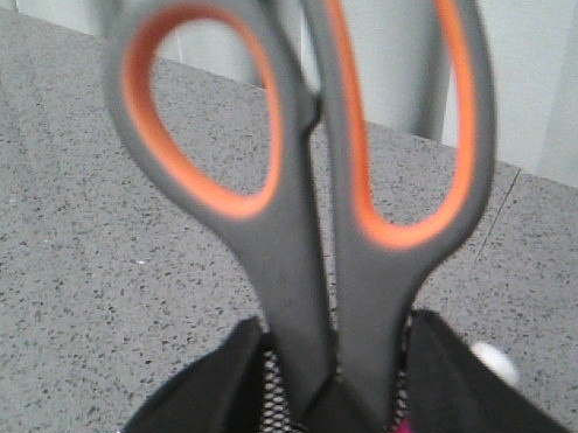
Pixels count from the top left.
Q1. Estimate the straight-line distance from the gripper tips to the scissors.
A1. 1.2 cm

